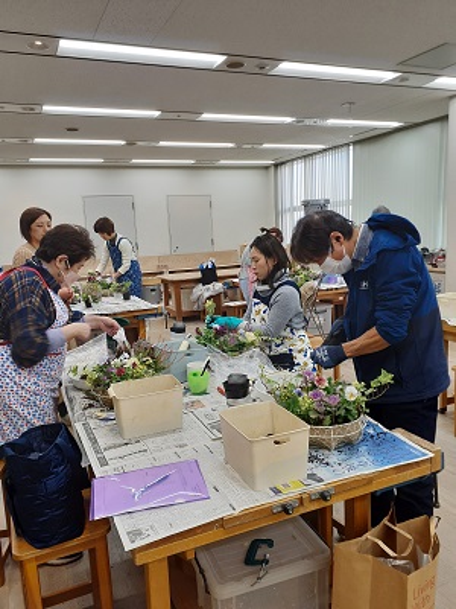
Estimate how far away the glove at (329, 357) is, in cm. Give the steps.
Opposite edges: (310, 357), (347, 357)
Physical size: about 12.9 cm
Size in the image = 347 - 310 = 37 px
Focal length: about 470 px
Distance from the camera = focal length * physical size / size in the image = 470 * 12.9 / 37 = 163.9 cm
